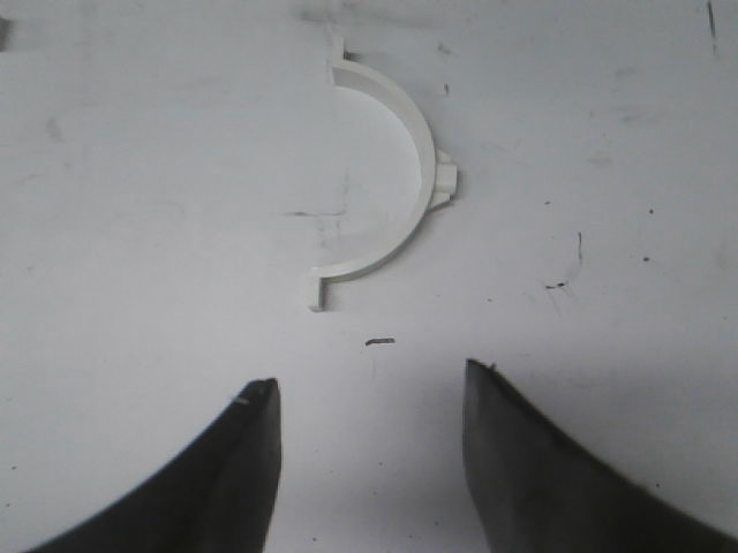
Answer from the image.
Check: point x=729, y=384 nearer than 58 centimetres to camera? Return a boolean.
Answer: True
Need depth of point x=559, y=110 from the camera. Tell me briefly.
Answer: By my estimate, point x=559, y=110 is 32.6 centimetres from the camera.
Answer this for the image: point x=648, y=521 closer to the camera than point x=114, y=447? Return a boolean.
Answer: True
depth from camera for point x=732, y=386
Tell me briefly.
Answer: In camera coordinates, point x=732, y=386 has a depth of 29.5 centimetres.
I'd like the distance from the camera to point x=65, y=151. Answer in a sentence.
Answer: From where the picture was taken, point x=65, y=151 is about 32.2 centimetres away.
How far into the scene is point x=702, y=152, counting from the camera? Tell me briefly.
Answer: In camera coordinates, point x=702, y=152 has a depth of 32.0 centimetres.
